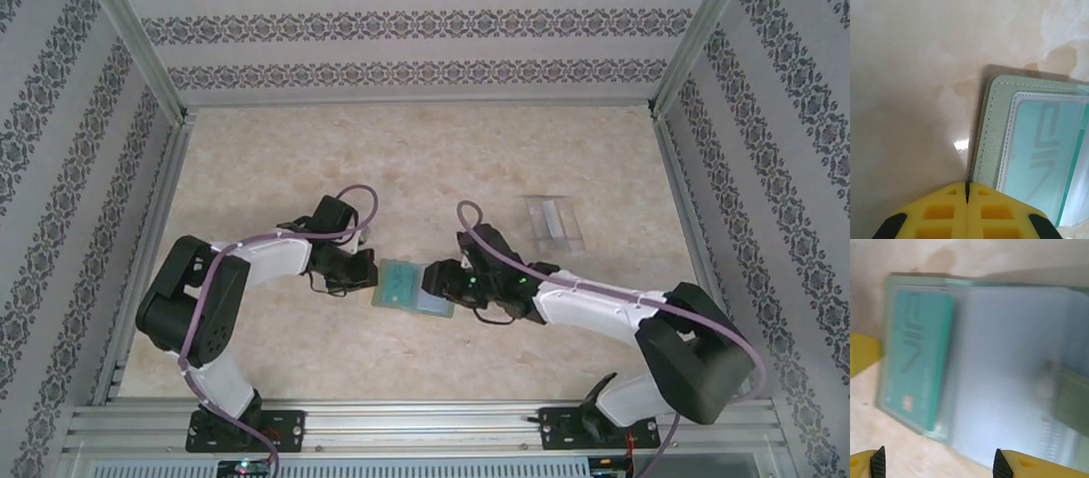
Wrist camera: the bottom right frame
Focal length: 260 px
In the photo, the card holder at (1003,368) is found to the right of the gripper.
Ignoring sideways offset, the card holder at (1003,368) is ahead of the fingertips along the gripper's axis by 0.05 m.
